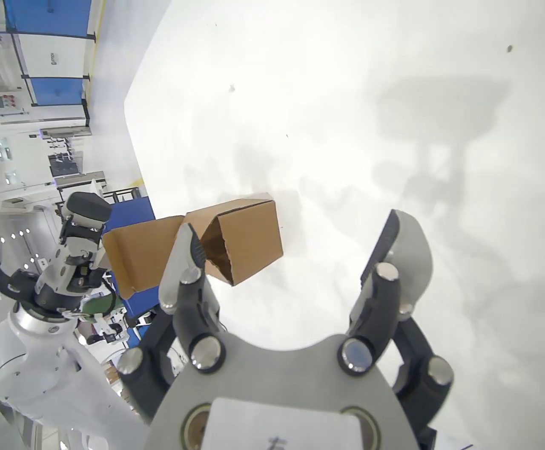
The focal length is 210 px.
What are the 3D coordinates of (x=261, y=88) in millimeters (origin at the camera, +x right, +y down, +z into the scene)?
(-20, -143, 223)

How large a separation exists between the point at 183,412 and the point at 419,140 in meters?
0.19

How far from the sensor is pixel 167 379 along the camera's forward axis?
68 mm

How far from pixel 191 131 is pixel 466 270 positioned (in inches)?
15.73

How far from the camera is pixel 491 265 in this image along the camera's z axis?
0.446ft

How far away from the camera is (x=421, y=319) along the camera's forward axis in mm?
178

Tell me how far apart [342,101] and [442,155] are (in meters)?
0.09

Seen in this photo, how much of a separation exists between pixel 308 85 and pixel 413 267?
18.1cm

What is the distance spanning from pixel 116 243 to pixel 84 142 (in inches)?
249.05

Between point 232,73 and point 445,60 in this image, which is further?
point 232,73

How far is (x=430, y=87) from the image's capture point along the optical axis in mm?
132

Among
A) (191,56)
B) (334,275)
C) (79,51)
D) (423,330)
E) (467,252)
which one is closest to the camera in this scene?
(467,252)

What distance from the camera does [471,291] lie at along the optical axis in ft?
0.48

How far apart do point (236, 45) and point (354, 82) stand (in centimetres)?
15.9

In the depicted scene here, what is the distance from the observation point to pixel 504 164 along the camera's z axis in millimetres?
118

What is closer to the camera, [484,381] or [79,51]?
[484,381]

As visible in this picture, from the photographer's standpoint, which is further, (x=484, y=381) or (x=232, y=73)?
(x=232, y=73)

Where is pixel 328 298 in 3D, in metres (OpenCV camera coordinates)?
(0.058, 0.095, 0.242)

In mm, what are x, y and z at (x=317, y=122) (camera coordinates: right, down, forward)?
(36, -88, 191)

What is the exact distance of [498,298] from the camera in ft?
0.45

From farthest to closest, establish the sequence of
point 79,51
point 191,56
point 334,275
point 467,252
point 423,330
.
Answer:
point 79,51, point 191,56, point 334,275, point 423,330, point 467,252

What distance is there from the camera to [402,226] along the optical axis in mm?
86

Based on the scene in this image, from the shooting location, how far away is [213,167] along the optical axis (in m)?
0.33
